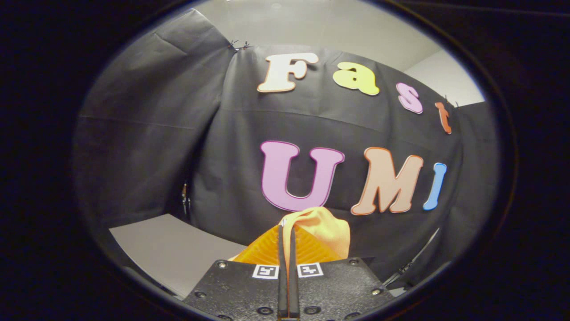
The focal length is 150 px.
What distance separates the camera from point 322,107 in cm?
50.8

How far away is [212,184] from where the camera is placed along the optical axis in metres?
0.572

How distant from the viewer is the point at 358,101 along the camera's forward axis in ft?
1.604

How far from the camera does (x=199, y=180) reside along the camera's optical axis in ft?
1.887

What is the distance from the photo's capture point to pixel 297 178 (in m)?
0.523

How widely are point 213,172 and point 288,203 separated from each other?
1.148ft

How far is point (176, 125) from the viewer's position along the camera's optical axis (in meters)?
0.414

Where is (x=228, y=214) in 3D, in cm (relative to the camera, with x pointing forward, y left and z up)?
(56.4, 25.7, -23.9)

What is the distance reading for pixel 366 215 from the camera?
1.588 feet

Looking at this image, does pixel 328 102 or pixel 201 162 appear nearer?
pixel 328 102

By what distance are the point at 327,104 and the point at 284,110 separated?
16.8 centimetres

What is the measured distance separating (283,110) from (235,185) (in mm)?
393

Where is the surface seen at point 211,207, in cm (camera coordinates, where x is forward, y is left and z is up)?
(57.1, 34.4, -21.2)

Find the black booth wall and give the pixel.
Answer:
(147, 133)

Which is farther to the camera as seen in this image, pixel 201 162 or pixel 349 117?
pixel 201 162

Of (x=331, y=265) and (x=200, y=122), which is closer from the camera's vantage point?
(x=331, y=265)

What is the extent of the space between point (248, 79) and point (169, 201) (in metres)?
0.722

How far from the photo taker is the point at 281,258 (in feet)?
0.255
